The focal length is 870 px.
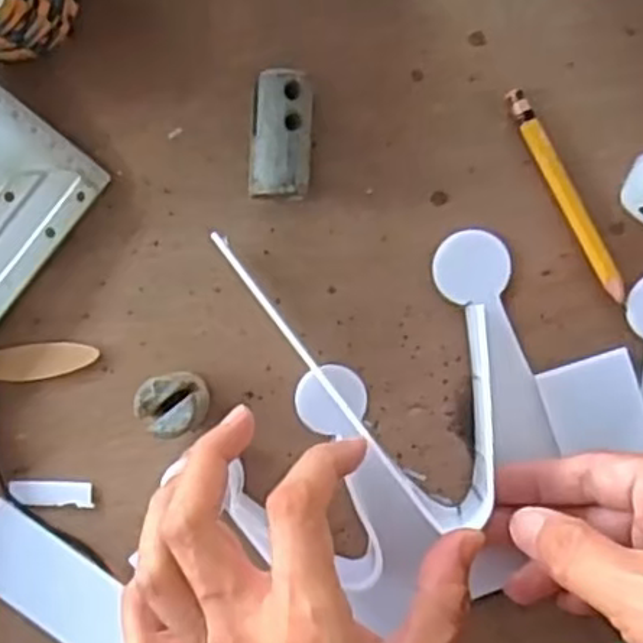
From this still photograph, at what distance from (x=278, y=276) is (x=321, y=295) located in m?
0.021

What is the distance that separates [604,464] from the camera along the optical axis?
0.345 meters

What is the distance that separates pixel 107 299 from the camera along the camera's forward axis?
0.384m

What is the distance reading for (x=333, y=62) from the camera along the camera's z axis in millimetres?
381

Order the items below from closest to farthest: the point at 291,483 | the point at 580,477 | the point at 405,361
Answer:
the point at 291,483
the point at 580,477
the point at 405,361

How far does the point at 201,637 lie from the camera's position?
311mm

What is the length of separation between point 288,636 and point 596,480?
136 millimetres

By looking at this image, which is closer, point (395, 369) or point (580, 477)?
point (580, 477)

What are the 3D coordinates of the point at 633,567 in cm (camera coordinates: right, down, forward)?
(10.1, 8.1, 30.0)

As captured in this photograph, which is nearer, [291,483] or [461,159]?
[291,483]

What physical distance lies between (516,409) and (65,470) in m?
0.201

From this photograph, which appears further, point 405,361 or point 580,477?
point 405,361

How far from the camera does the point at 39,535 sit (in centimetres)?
38.2

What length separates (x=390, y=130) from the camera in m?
0.383

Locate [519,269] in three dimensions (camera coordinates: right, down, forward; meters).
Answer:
(0.083, -0.022, 0.386)

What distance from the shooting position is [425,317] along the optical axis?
15.17 inches

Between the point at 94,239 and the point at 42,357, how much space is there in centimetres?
5.8

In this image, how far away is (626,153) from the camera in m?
0.384

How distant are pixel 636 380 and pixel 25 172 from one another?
0.273 metres

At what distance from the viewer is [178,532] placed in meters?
0.304

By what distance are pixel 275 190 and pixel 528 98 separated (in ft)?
0.374

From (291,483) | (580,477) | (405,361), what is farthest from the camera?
(405,361)

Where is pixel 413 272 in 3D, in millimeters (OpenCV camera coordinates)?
(39, -21, 385)
